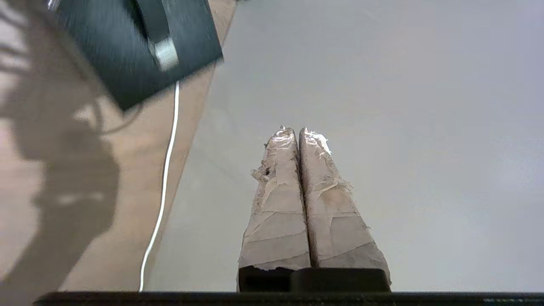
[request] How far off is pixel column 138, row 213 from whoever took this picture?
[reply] The depth is 621 millimetres.
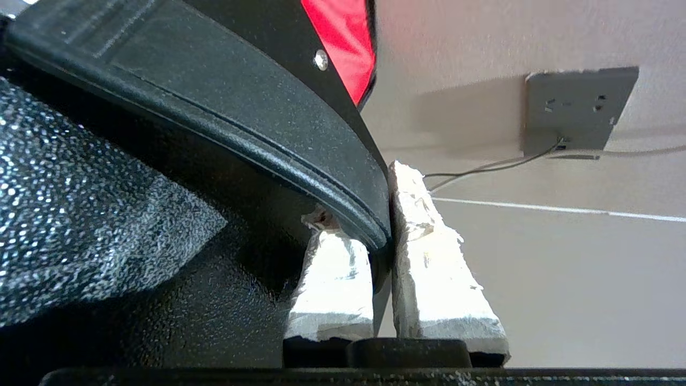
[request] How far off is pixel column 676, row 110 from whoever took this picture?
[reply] The depth is 353 millimetres.
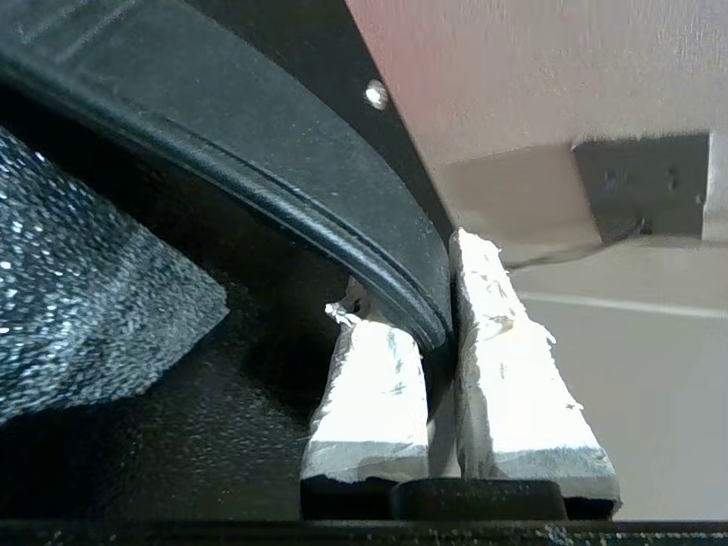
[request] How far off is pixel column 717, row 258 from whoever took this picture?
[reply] The depth is 475 millimetres.
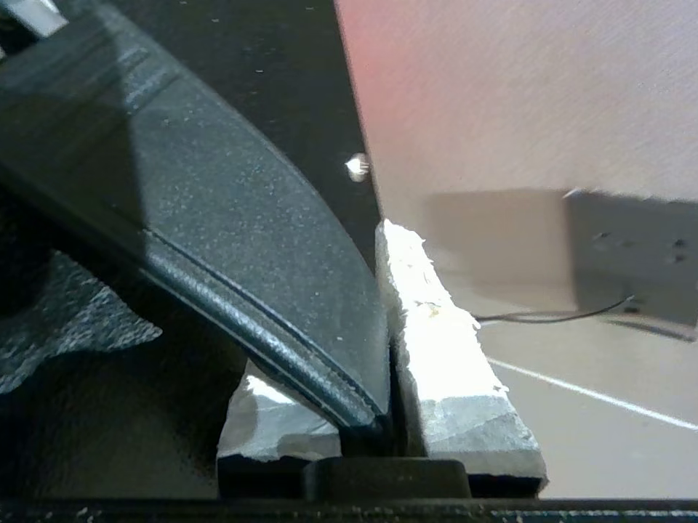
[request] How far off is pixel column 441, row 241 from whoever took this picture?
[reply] The depth is 472 millimetres.
